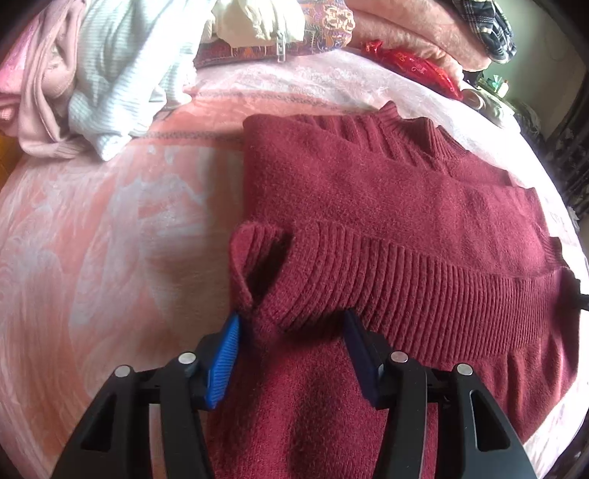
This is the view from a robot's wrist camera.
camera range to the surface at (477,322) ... 4.6 inches
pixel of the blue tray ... not in frame
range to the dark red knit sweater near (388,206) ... 6.5 inches
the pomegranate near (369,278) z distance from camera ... no pomegranate in this image
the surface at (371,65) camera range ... 16.6 inches
